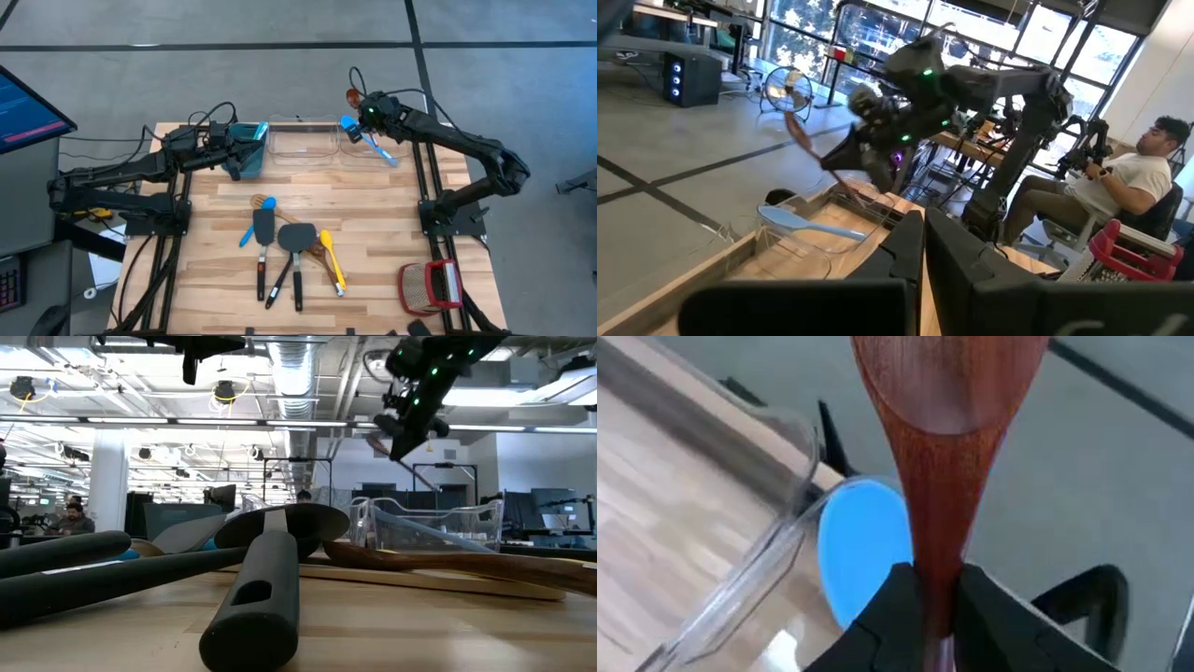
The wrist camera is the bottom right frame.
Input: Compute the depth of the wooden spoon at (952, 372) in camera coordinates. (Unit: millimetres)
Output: 88 mm.
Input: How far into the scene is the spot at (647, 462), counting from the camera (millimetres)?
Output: 320 mm.
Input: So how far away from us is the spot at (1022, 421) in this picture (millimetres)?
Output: 1537 mm.
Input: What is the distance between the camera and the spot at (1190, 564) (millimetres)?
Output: 1415 mm.
